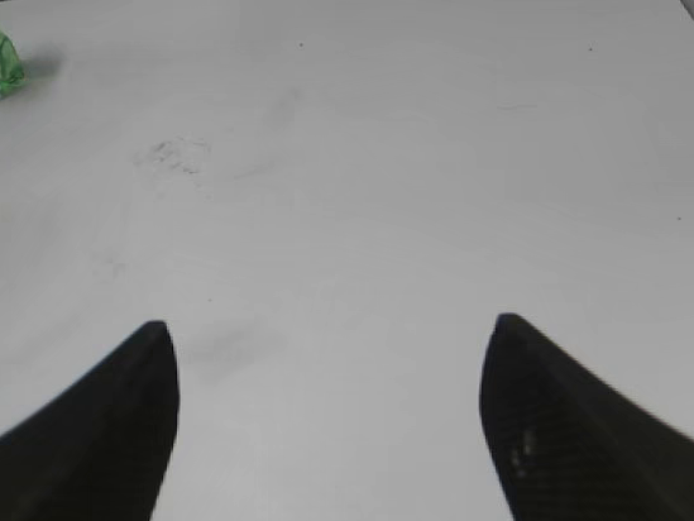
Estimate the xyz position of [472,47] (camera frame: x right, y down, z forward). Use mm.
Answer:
(103, -176, 510)

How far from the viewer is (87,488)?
76 mm

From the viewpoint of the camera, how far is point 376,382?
352mm

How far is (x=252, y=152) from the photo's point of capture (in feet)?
1.55

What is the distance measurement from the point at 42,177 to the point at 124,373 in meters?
0.45

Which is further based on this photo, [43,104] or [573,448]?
[43,104]

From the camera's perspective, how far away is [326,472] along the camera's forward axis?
328 millimetres

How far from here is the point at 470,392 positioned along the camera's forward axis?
34.3 cm

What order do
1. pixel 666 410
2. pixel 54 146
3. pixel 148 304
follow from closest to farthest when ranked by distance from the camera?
pixel 666 410, pixel 148 304, pixel 54 146

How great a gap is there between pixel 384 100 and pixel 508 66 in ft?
0.33

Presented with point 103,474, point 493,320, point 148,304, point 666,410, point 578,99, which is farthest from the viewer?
point 578,99

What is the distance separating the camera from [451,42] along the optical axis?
1.696 feet

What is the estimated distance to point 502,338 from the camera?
11.2cm

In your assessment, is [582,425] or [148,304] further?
[148,304]

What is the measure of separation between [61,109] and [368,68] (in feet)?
0.88

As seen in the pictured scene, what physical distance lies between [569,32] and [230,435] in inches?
15.97

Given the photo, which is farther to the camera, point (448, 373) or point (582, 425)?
point (448, 373)

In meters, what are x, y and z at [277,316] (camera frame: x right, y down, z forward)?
(-0.043, 0.035, 0.385)

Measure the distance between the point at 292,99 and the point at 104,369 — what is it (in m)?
0.43

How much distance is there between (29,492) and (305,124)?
437 mm

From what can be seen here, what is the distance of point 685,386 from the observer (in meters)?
0.33

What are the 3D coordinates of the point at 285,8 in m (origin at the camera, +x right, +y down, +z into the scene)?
(-0.059, -0.239, 0.581)

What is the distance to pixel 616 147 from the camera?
1.404 ft
